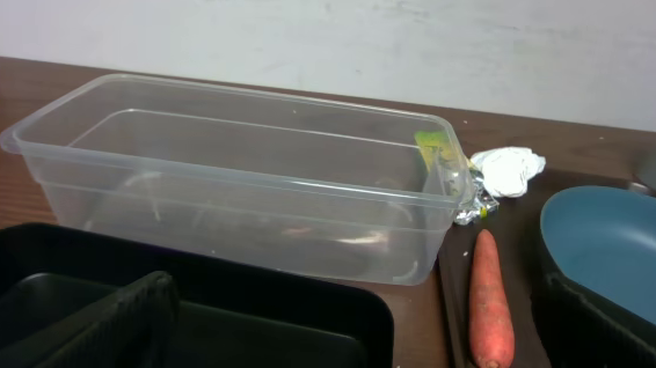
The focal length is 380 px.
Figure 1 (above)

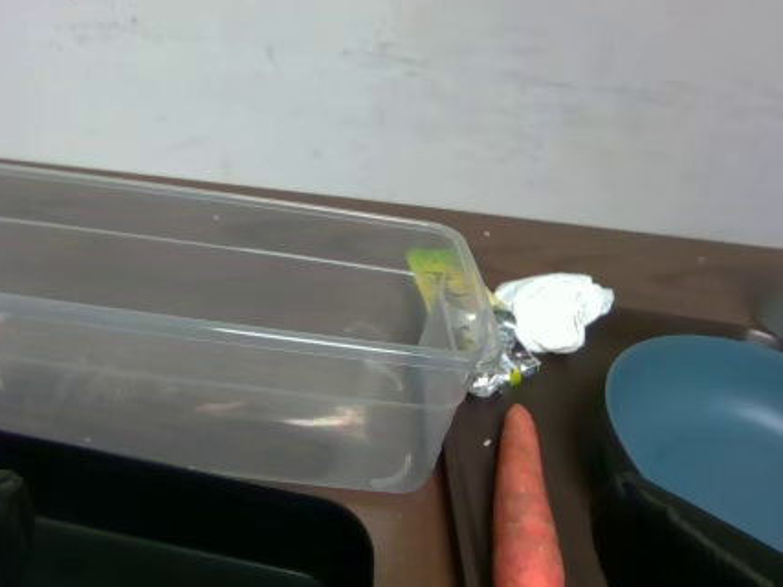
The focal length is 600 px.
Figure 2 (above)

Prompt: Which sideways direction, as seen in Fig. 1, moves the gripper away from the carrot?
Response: left

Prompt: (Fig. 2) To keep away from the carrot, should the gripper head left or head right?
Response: left

